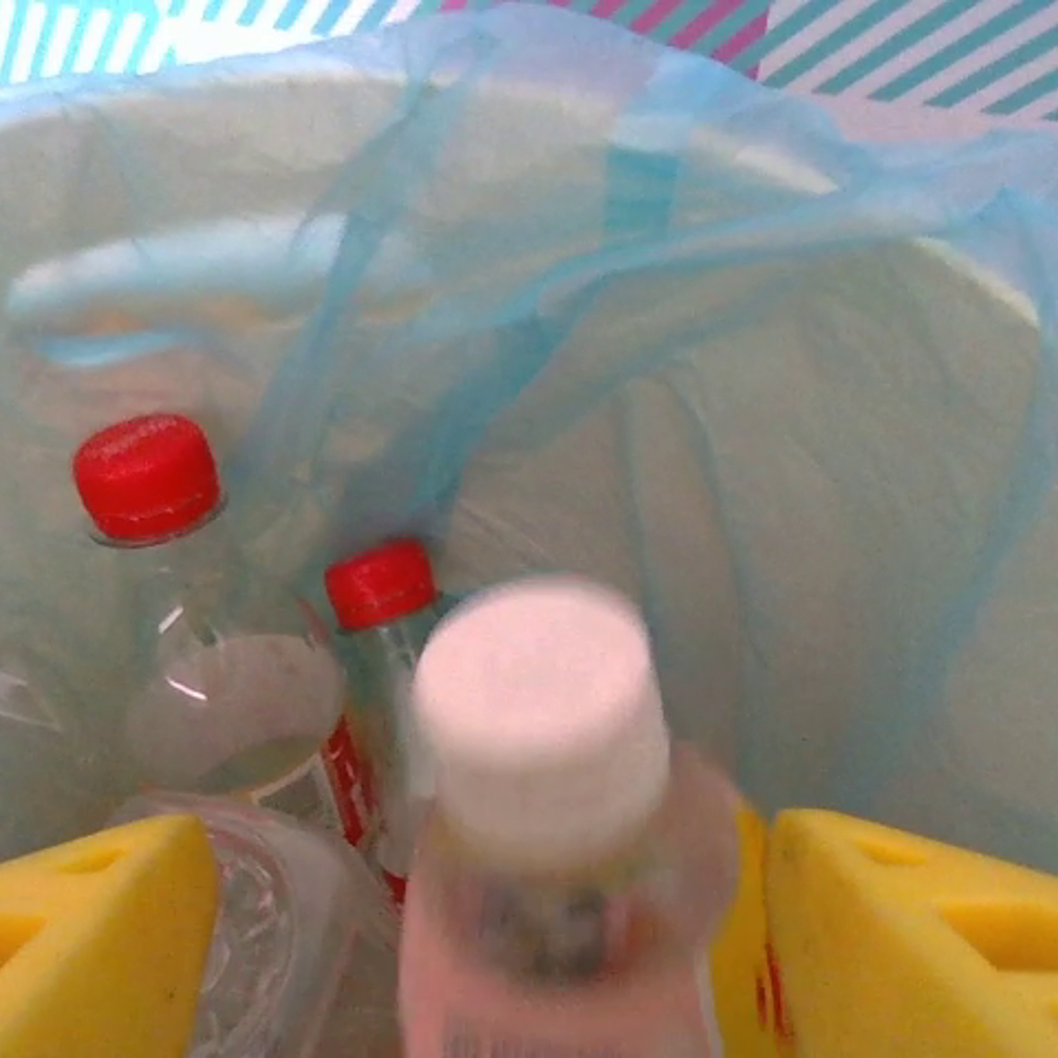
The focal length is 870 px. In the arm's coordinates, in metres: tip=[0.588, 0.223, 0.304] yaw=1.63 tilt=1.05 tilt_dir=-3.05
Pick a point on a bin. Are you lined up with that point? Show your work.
Bin: at (882, 441)
Spot straight below the gripper: (492, 875)
Error right in the image: about 0.056 m
Error up in the image: about 0.055 m
Image right, in the arm's axes = (cos(yaw), sin(yaw)) = (cos(1.63), sin(1.63)) = (-0.059, 0.998)
Image up, in the arm's axes = (-sin(yaw), cos(yaw)) = (-0.998, -0.059)
Move = error right * image right + error up * image up = 0.056 * (-0.059, 0.998) + 0.055 * (-0.998, -0.059) = (-0.058, 0.053) m
New position = tip + move = (0.588, 0.223) + (-0.058, 0.053) = (0.530, 0.276) m
Length of the move = sqrt((-0.058)^2 + 0.053^2) = 0.079 m
Lined up (within 0.02 m)? 0.079 >= 0.02, so no
